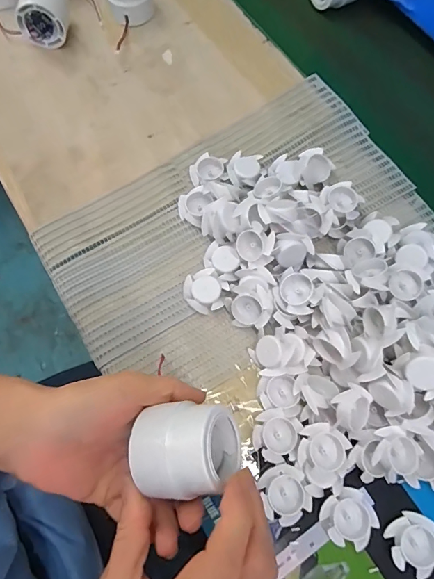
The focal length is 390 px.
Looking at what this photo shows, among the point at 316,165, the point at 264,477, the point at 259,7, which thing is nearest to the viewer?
the point at 264,477

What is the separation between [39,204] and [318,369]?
31.4 cm

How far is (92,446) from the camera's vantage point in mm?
232

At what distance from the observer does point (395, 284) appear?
361 millimetres

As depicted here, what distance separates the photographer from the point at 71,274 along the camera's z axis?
0.37 metres

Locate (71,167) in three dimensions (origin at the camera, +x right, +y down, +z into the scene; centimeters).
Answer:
(-15.5, -12.9, 41.4)

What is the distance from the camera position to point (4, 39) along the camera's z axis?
18.64 inches

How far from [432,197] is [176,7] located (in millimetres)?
451

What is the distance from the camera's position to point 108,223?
391 mm

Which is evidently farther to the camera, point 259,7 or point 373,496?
point 259,7

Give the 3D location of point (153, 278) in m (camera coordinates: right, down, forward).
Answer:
(-0.061, -0.011, 0.374)

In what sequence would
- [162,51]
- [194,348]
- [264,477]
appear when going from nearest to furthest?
[264,477], [194,348], [162,51]

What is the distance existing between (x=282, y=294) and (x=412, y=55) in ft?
1.36

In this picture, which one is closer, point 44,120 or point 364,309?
point 364,309

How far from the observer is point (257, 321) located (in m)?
0.35

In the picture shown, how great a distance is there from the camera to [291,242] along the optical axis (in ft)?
1.13

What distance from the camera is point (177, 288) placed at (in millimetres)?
371

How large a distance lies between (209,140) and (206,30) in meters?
0.17

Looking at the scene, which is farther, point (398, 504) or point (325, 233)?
point (325, 233)

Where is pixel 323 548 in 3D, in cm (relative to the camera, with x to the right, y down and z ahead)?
(8.1, 19.8, 30.2)

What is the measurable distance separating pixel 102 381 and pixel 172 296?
14.7 centimetres

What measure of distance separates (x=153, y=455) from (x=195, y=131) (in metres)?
0.34

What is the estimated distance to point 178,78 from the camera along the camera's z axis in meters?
0.46
